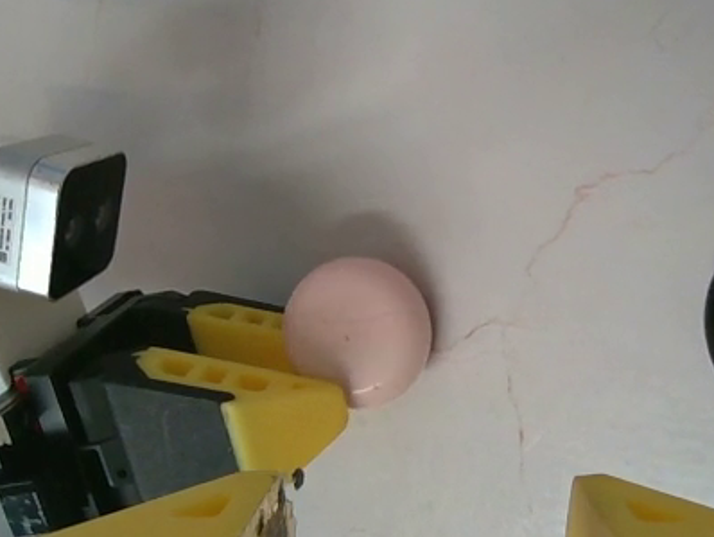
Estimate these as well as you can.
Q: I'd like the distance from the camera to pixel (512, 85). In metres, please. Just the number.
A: 0.197
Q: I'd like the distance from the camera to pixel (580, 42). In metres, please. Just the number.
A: 0.179
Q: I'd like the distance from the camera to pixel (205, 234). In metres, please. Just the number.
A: 0.342
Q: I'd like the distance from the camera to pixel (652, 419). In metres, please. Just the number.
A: 0.177
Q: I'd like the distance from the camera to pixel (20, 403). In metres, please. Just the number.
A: 0.209
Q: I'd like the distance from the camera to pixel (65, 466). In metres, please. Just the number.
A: 0.212
